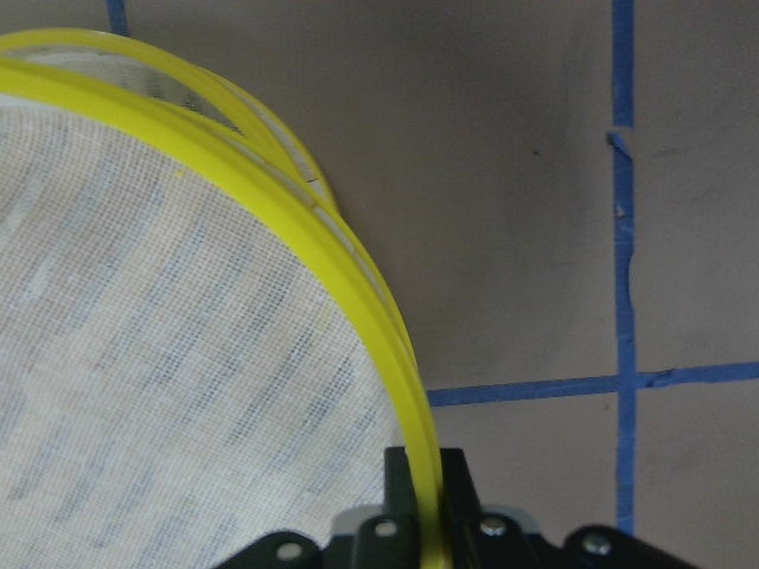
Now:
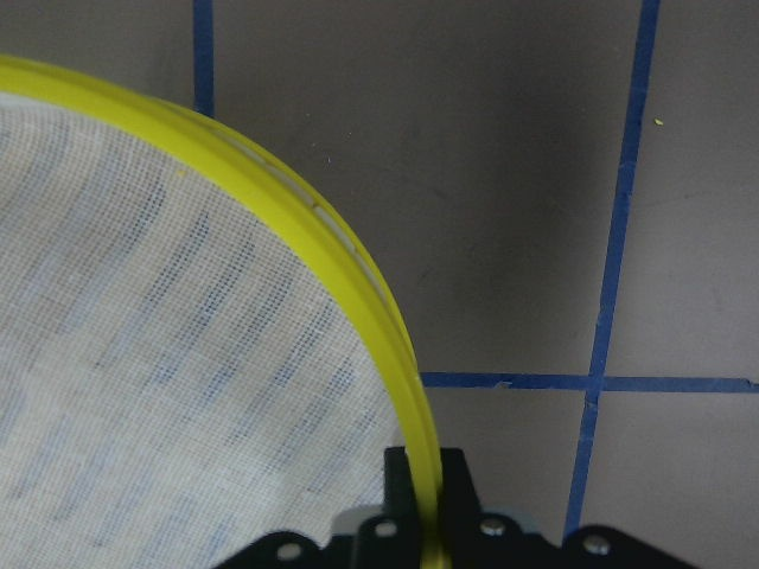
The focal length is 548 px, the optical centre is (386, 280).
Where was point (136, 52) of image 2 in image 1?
[549, 36]
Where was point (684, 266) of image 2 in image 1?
out of view
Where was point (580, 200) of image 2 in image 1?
out of view
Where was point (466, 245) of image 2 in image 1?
out of view
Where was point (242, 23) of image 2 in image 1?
out of view
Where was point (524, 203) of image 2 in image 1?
out of view
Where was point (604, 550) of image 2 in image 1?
on the gripper
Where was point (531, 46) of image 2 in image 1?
out of view
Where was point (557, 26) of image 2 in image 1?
out of view
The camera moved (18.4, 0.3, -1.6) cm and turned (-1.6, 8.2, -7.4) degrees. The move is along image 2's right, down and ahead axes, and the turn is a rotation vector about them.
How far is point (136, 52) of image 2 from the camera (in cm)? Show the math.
Match in image 1: (549, 36)
Lens distortion: small
Corrected for the turn = (549, 36) rotated by (1.6, -8.2, 7.4) degrees = (498, 44)
Parallax in x = 498 - 136 = 362 px
Pixels from centre = 498 - 386 = 112 px
Depth = (focal length × move right - pixels from centre × move ahead) / parallax = (548 × 18.4 - 112 × (-1.6)) / 362 = (10083.2 - (-179.2)) / 362 = 10262.4 / 362 = 28.3 cm
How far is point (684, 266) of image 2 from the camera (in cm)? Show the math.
Match in image 1: out of view, so can't triangulate
Estimated depth ≈ 33.2 cm
